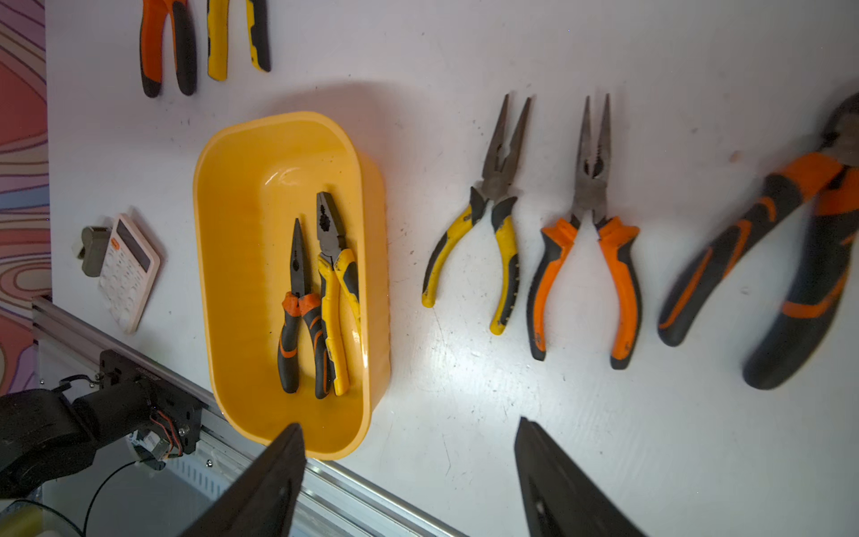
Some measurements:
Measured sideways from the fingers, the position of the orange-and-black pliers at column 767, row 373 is 20.7 centimetres right.
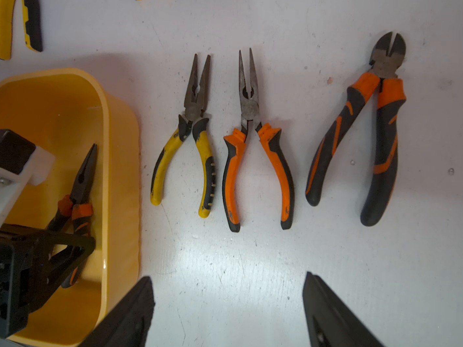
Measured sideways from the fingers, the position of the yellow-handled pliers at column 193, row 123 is 4.6 centimetres left.
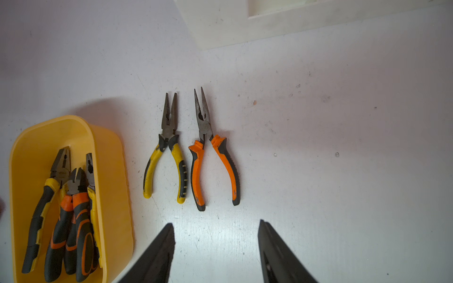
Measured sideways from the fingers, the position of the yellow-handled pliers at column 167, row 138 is 8.7 centimetres left.
